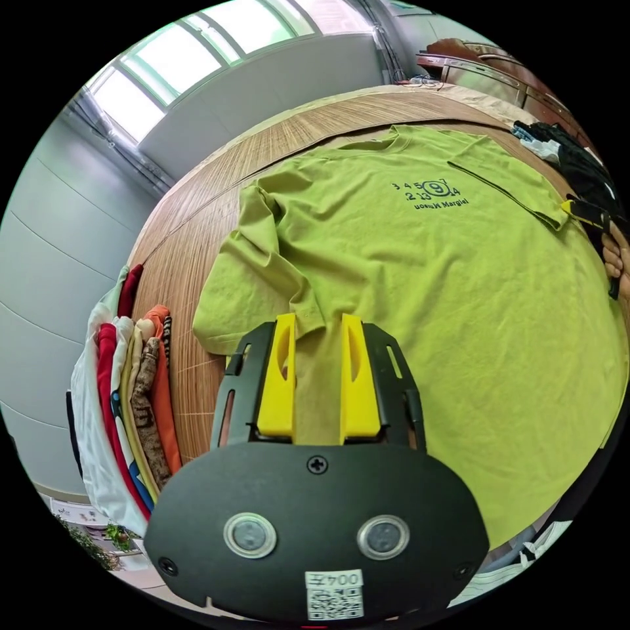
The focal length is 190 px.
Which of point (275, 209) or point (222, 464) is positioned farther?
point (275, 209)

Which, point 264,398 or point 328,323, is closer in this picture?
point 264,398

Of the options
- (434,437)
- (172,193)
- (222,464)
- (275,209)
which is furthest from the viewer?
(172,193)

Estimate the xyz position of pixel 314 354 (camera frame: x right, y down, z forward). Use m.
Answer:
(-0.003, 0.031, 0.167)

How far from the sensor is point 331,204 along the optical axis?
0.223 meters

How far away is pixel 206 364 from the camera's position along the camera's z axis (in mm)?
216

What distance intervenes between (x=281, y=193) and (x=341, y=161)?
0.125 metres

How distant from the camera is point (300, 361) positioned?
0.170 meters

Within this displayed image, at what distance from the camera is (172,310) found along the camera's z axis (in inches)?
11.38

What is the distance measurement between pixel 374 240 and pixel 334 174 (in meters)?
0.166

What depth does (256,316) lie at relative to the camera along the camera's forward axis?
0.648 ft

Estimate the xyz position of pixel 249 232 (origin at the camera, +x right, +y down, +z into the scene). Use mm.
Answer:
(-85, -112, 211)

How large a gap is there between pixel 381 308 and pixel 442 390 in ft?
0.292

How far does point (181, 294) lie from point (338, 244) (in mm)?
296

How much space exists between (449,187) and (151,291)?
2.119 ft

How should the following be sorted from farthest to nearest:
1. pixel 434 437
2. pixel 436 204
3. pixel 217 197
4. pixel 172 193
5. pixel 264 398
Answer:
1. pixel 172 193
2. pixel 217 197
3. pixel 436 204
4. pixel 434 437
5. pixel 264 398

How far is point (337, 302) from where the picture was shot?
0.582ft

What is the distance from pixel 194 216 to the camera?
39.9 cm

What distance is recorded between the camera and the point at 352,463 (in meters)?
0.045

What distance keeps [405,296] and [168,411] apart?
35.3 cm

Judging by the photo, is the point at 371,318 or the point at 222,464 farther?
the point at 371,318

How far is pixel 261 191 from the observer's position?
8.85 inches

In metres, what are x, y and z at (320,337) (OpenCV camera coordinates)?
(0.003, 0.015, 0.171)
